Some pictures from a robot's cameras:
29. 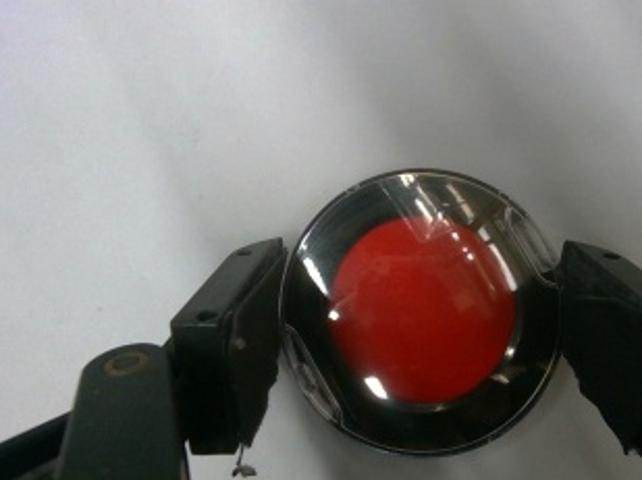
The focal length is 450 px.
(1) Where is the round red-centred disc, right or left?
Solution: right
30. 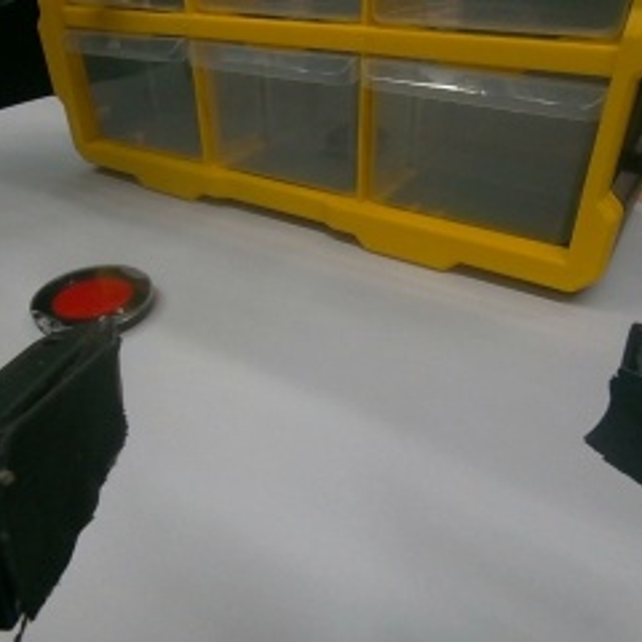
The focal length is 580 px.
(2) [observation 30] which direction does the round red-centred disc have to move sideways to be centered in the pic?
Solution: right
